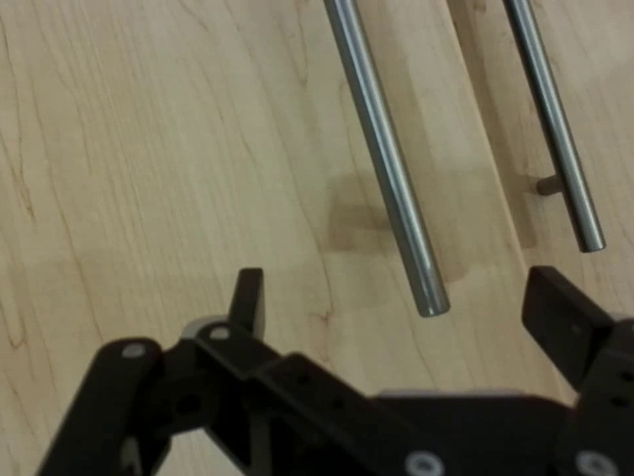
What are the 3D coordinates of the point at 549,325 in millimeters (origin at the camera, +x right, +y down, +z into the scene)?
(70, 26, 147)

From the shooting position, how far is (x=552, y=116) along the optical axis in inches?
9.22

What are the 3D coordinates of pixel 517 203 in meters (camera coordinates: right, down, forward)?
(0.110, -0.019, 0.269)

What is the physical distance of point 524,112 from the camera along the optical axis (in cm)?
27.0

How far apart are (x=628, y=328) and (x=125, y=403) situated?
115mm

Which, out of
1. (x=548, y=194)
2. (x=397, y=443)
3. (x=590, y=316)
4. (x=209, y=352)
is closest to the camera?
(x=397, y=443)

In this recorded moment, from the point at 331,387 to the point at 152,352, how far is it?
42mm

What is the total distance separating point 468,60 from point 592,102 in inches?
2.79

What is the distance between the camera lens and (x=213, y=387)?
11.2 centimetres

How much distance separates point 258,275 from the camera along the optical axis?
0.14 meters

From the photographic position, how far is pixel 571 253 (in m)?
0.27

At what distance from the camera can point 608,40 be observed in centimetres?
27.1

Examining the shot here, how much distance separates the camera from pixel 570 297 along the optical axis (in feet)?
0.45

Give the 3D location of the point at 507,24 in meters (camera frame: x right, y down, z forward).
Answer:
(0.106, -0.119, 0.274)

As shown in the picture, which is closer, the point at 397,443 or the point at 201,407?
the point at 397,443

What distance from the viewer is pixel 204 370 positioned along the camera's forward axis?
11.0 cm

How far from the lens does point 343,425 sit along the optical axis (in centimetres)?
7.9

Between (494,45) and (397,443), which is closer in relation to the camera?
(397,443)

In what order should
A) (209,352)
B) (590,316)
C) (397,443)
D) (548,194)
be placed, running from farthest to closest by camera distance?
(548,194) → (590,316) → (209,352) → (397,443)

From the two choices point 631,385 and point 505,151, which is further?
point 505,151

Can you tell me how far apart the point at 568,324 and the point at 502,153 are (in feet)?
0.51

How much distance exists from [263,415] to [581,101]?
10.18 inches

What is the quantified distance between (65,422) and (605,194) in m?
0.28
